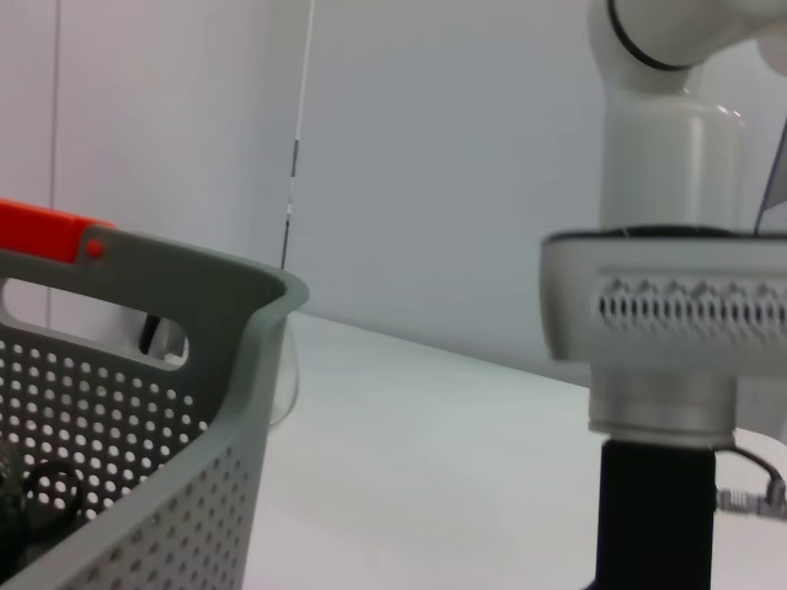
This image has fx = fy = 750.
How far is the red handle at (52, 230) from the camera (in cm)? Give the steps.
Physical size ≈ 2.4 cm
Edge pixels: (47, 257), (56, 211)
Size in the image = √((56 − 47)² + (257 − 211)²) = 47 px
Depth = focal length × physical size / size in the image = 750 × 2.4 / 47 = 38.3 cm
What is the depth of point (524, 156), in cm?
81.2
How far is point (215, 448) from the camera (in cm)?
25.2
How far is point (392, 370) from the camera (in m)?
0.78
